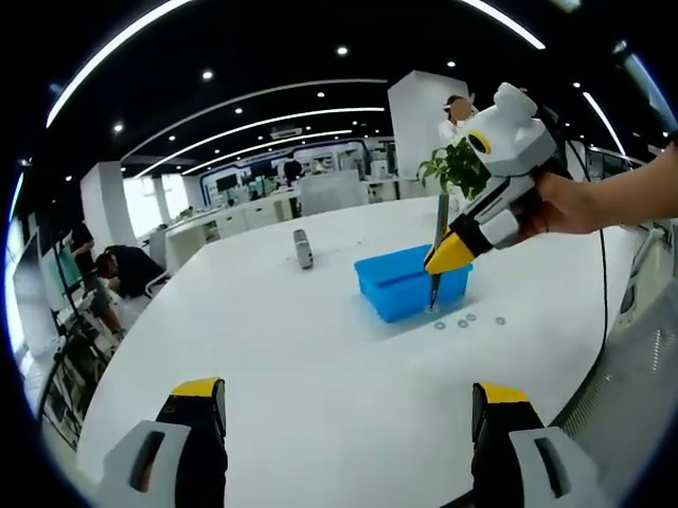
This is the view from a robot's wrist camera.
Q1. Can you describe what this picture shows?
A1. A hand holds a white, black and yellow gripper with a thin metal tool over a white table, near a blue container and some small rings, in a large office with people in the background.

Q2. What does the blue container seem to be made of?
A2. It seems to be made of plastic.

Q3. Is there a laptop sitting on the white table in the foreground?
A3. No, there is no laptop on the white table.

Q4. I need to know if point (357, 209) is closer than 88 centimetres to the camera. Return a boolean.
A4. False

Q5. Estimate how far from the lens the tweezers at (442, 220) is. Use centimetres. Just the number.
A5. 19.3

